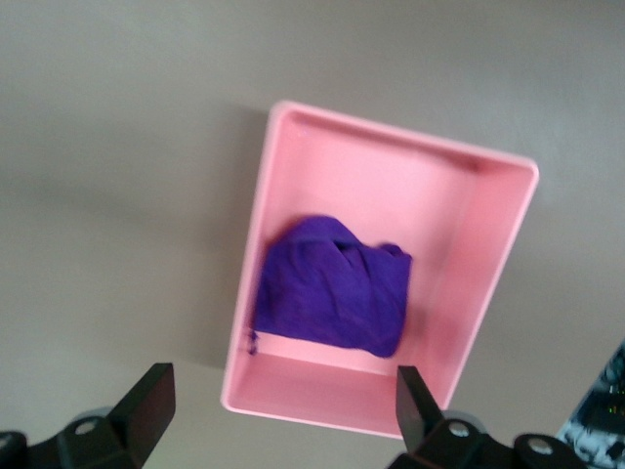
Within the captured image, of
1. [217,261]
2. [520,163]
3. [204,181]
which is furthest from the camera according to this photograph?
[217,261]

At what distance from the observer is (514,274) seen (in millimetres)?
468

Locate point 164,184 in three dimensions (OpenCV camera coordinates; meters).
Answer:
(-0.172, -0.059, 0.430)

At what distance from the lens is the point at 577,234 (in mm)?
453

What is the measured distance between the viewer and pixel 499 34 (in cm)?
38.8

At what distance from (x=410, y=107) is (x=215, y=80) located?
0.692ft

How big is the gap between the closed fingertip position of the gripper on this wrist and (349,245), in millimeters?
278

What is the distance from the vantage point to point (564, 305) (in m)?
0.481

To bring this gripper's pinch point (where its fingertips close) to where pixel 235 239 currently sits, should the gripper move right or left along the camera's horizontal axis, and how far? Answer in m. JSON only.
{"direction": "left", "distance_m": 0.083}

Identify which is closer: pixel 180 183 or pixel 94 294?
pixel 180 183

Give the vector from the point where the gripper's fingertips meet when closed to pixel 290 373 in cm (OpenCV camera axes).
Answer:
(-2.0, 11.3, 31.0)

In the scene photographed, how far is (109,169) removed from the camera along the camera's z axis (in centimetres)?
42.3

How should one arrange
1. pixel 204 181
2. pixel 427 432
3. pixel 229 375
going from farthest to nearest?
1. pixel 204 181
2. pixel 229 375
3. pixel 427 432

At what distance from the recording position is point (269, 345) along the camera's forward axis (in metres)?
0.494

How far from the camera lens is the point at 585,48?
393mm

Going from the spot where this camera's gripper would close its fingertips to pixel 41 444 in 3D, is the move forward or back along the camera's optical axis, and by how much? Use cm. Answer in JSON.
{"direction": "back", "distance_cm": 5.6}

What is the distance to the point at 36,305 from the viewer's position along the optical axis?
0.472 meters

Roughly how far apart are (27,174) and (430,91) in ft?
1.498

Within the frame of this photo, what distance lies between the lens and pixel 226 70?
395 millimetres

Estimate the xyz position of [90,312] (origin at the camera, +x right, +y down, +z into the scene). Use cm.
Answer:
(-28.5, 9.7, 47.6)

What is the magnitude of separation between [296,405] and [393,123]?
1.090 ft

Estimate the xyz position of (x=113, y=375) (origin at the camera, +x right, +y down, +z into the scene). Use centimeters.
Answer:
(-27.2, 18.8, 50.6)

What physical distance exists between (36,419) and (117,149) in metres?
0.407

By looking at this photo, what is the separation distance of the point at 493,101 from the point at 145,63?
1.223 feet

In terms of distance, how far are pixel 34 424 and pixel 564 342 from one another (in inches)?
29.04

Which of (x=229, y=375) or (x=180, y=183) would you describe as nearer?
(x=229, y=375)

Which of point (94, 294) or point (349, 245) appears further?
point (94, 294)
